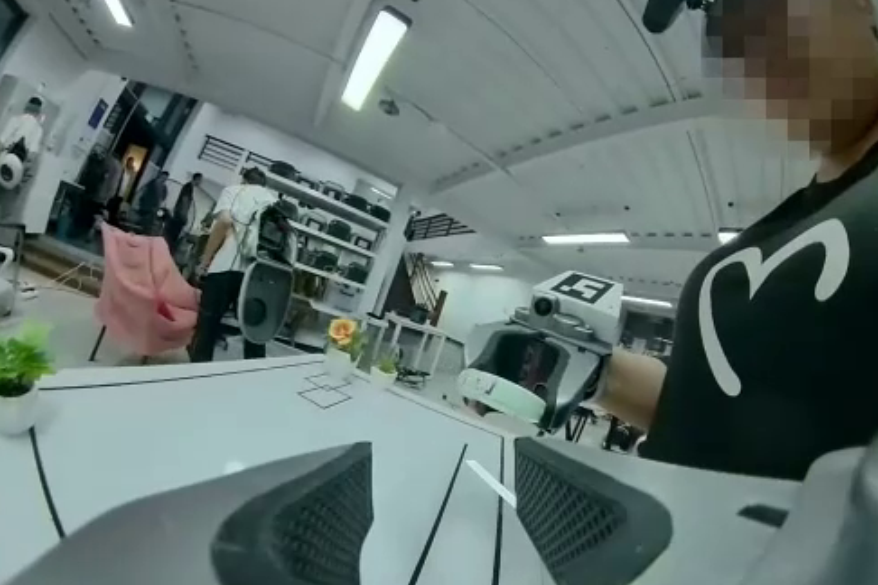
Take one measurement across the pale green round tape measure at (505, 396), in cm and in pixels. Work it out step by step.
Physical size: about 5.6 cm
Edges: (457, 378), (543, 411)
Size in the image = sqrt((543 - 457)^2 + (411 - 378)^2) = 92 px
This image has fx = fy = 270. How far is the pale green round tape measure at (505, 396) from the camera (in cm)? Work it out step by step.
Distance = focal length * physical size / size in the image = 270 * 5.6 / 92 = 16.4 cm
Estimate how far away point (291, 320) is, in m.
2.842
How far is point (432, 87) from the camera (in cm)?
213.7
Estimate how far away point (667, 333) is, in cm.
434.0
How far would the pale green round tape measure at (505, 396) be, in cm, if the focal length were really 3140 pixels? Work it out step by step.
Distance = focal length * physical size / size in the image = 3140 * 5.6 / 92 = 191.1 cm
